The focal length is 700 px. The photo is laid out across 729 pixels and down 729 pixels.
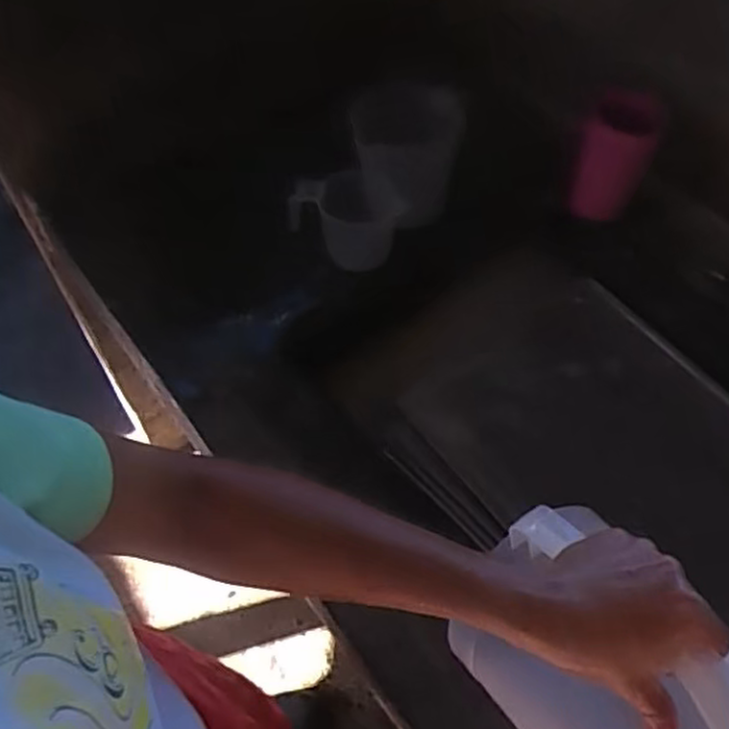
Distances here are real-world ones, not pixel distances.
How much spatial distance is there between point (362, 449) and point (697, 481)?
1.251ft

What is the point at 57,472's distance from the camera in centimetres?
31.6

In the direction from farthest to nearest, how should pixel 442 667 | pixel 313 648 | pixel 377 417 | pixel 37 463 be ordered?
1. pixel 313 648
2. pixel 377 417
3. pixel 442 667
4. pixel 37 463

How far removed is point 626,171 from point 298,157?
1.492ft

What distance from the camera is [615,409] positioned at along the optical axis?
808 millimetres

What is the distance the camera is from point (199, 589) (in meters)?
1.345

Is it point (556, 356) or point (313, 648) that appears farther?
point (313, 648)

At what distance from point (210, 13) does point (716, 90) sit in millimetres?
635

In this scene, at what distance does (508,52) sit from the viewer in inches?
36.84

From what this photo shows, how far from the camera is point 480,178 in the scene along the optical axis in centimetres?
84.2

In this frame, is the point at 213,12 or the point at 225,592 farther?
the point at 225,592

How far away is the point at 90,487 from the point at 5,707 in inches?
4.22

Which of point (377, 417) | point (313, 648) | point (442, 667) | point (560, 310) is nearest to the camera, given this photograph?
point (442, 667)

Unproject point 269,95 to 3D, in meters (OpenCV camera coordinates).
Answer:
(-0.127, -0.366, 0.967)

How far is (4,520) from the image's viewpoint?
0.913 feet

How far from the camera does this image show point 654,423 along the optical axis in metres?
0.793

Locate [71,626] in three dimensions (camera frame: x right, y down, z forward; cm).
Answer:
(-11.1, 10.0, 27.5)

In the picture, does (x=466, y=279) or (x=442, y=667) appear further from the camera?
(x=466, y=279)

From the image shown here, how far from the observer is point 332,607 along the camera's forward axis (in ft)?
2.054

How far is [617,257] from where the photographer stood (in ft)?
2.897

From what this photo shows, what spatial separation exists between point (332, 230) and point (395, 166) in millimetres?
105

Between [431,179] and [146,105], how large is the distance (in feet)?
1.359

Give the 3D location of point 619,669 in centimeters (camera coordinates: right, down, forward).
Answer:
(12.8, 15.3, 34.0)
